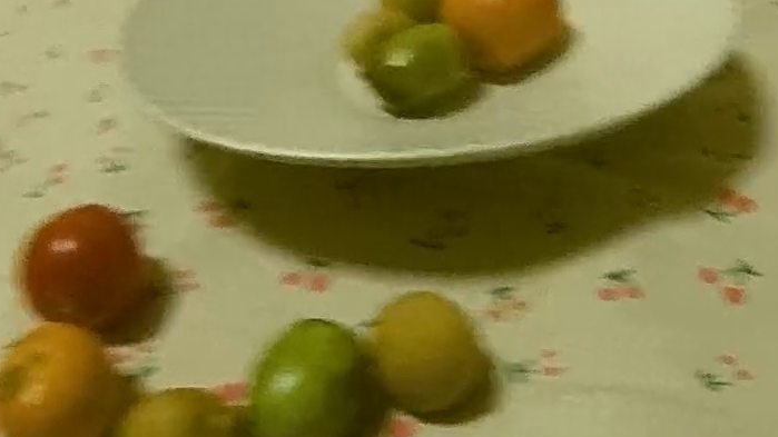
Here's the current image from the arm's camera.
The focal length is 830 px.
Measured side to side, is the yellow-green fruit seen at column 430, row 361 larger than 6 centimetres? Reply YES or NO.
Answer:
NO
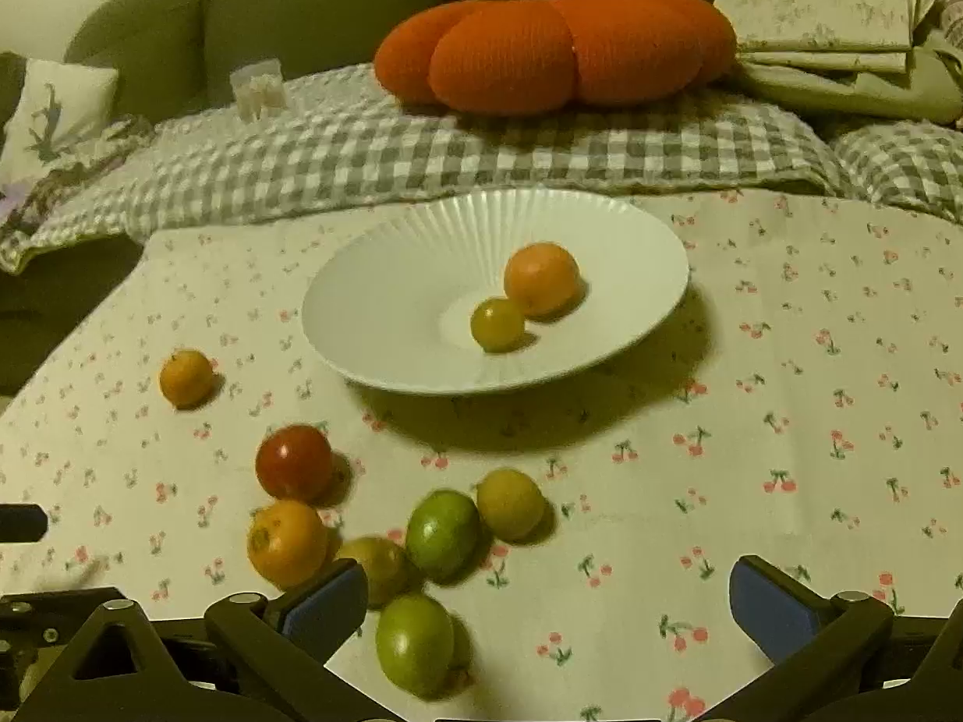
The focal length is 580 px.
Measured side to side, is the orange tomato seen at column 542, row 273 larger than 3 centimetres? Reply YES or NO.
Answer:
YES
